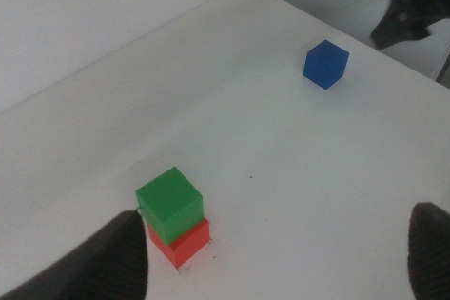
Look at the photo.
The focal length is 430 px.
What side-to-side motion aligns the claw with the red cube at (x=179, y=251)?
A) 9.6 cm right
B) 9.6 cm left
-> B
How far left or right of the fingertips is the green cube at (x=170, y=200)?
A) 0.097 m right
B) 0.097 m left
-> B
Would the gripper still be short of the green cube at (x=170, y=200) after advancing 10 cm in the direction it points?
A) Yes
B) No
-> A
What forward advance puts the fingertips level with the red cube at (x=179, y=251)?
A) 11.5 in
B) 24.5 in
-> A
